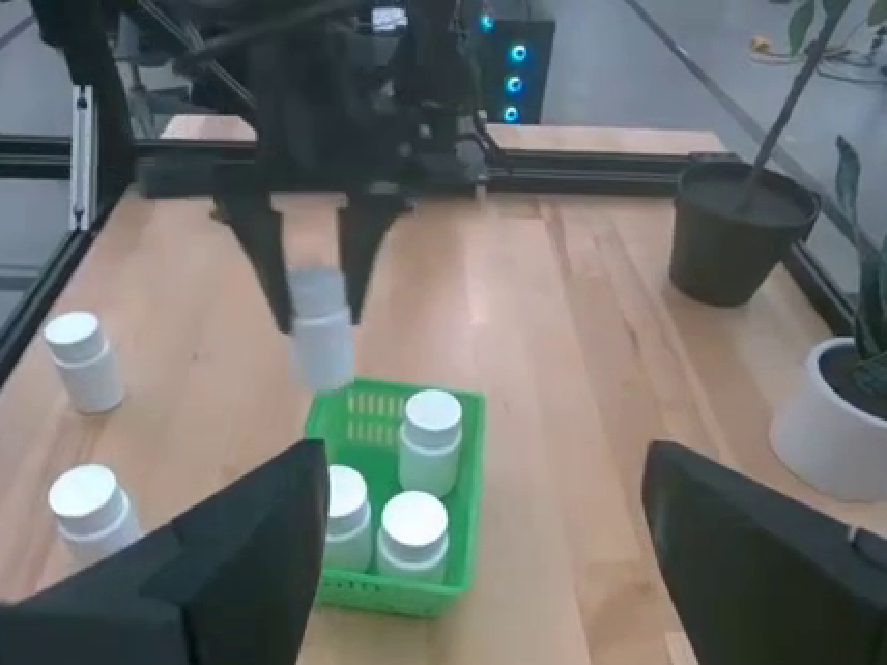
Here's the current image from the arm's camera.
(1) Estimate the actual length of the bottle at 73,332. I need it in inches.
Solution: 3.1
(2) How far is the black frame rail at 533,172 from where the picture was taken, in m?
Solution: 0.788
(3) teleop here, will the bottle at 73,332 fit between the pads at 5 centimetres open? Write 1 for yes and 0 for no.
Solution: 1
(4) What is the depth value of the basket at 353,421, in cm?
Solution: 48.7
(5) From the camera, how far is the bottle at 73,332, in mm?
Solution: 471
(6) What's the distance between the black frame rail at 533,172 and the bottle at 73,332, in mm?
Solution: 533
